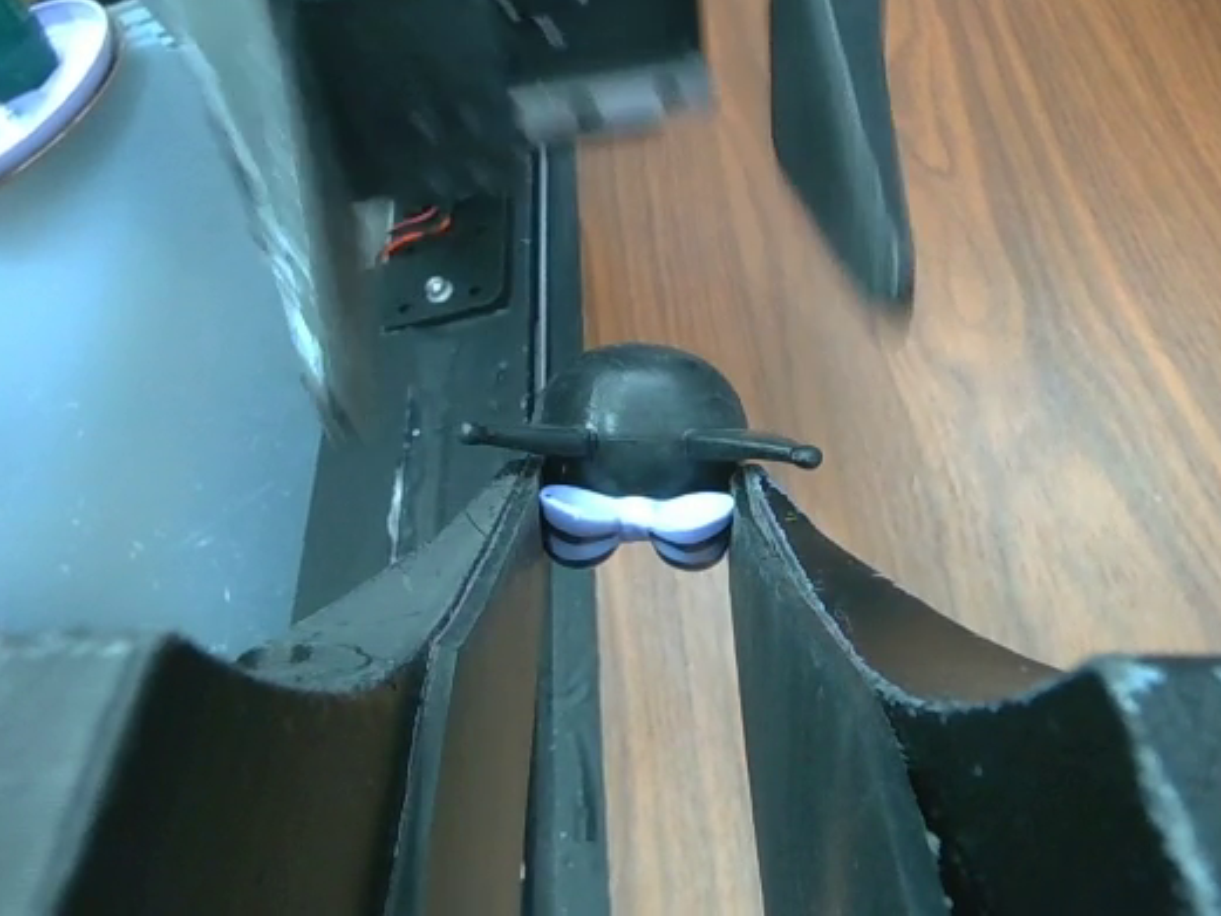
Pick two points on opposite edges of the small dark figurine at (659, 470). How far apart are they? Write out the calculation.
True span ≈ 3.8 cm
Edge pixels: (577, 362), (723, 554)
Apparent span = √((723 − 577)² + (554 − 362)²) = 241 px
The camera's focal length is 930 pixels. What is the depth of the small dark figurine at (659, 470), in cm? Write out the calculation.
Distance from the camera = focal length × true span ÷ apparent span = 930 × 3.8 ÷ 241 = 14.7 cm
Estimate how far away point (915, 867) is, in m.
0.057
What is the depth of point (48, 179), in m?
0.657
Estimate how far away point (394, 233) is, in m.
0.506
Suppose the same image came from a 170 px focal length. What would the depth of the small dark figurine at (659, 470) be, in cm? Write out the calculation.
Distance from the camera = focal length × true span ÷ apparent span = 170 × 3.8 ÷ 241 = 2.7 cm
